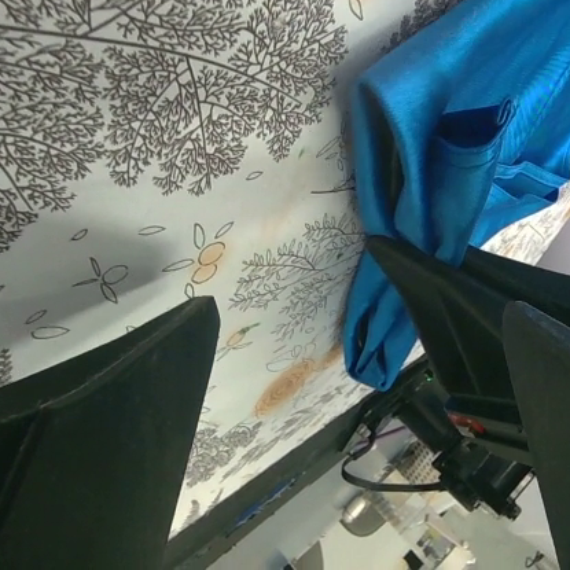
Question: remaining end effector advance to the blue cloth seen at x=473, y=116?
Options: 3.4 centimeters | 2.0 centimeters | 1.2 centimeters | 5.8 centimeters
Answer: 5.8 centimeters

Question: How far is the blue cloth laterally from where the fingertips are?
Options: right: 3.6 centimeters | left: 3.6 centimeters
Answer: right: 3.6 centimeters

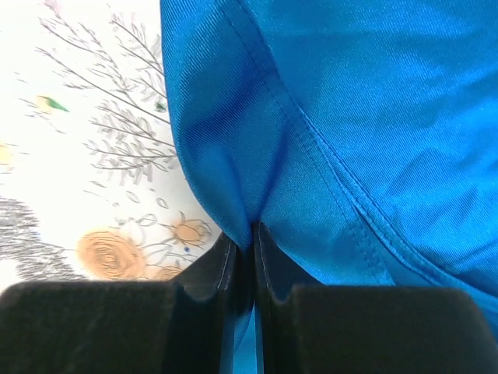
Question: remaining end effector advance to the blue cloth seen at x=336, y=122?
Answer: 1.6 centimeters

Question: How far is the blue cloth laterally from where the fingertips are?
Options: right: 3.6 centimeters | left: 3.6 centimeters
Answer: right: 3.6 centimeters

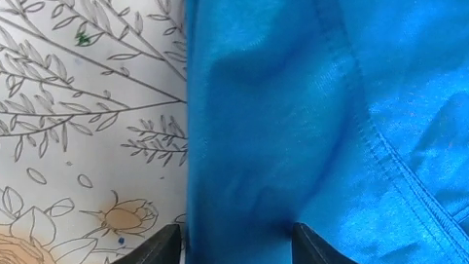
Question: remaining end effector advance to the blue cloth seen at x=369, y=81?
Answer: 2.9 centimeters

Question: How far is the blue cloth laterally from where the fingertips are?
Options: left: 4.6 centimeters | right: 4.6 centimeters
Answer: right: 4.6 centimeters

